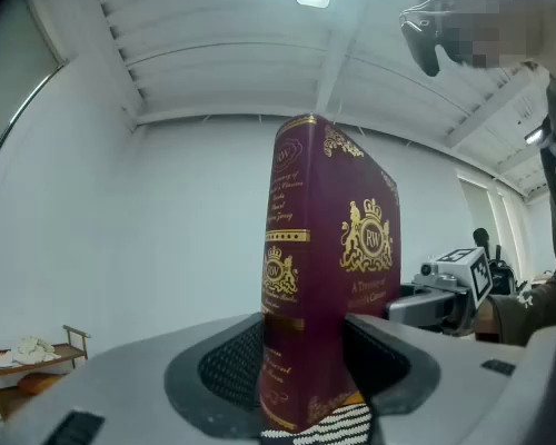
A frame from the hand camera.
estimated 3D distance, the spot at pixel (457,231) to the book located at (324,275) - 2.76 metres
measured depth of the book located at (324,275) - 0.09 metres
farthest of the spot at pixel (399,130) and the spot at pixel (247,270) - the spot at pixel (399,130)
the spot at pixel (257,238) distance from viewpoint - 1.35 metres
